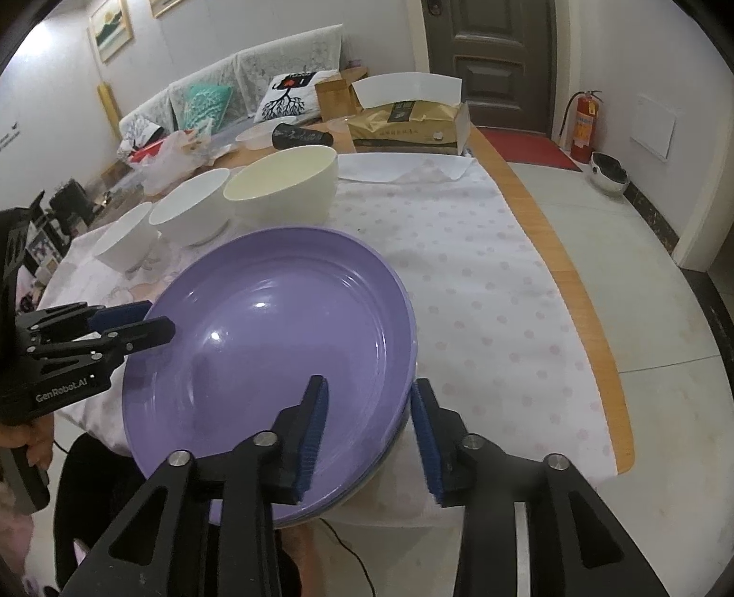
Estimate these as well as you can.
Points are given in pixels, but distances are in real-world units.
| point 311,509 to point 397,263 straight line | 18.9 cm |
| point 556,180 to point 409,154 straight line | 132.5 cm |
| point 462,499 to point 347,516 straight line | 9.4 cm |
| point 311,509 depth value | 9.6 cm |
